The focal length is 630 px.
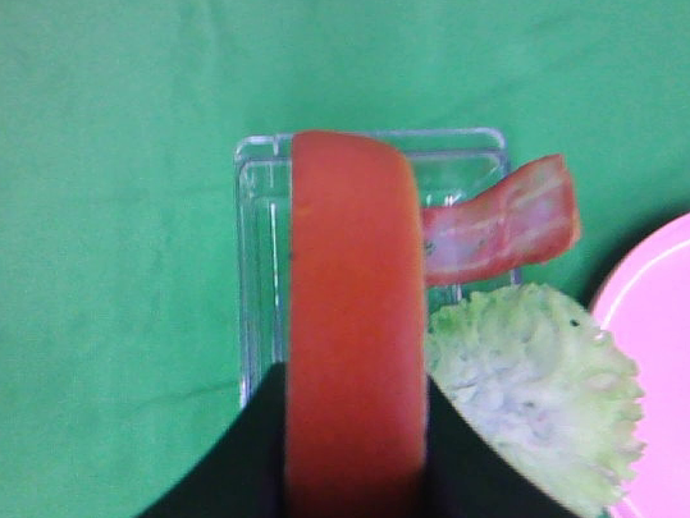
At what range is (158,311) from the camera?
32.7cm

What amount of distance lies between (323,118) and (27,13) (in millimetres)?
167

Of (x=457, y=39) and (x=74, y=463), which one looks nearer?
(x=74, y=463)

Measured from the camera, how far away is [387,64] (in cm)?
36.0

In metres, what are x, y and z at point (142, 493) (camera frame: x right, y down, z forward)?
(-0.099, 0.114, 0.314)

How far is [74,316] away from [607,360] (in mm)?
255

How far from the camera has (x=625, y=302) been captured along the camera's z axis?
1.123 ft

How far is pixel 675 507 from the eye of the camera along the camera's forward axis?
1.111 ft

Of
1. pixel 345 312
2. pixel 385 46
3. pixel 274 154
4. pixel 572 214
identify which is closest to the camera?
pixel 345 312

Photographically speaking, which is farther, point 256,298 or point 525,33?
point 525,33

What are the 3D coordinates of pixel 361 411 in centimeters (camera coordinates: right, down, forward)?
(0.2, 1.9, 7.8)

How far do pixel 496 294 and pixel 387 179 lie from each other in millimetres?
228

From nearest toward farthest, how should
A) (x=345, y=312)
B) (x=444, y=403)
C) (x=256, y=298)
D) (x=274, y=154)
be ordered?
(x=345, y=312)
(x=444, y=403)
(x=274, y=154)
(x=256, y=298)

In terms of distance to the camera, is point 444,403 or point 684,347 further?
point 684,347

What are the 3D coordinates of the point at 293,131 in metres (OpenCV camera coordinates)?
(-0.028, -0.071, 0.348)

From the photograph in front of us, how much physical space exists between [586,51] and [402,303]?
0.350 m

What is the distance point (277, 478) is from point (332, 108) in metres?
0.292

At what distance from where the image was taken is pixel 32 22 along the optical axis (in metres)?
0.338

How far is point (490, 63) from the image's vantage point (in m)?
0.368

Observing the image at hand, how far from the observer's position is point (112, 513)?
31.1 cm

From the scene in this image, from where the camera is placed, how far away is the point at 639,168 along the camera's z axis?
371mm

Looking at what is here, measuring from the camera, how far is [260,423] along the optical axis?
0.094m

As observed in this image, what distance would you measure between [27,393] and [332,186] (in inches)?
11.27
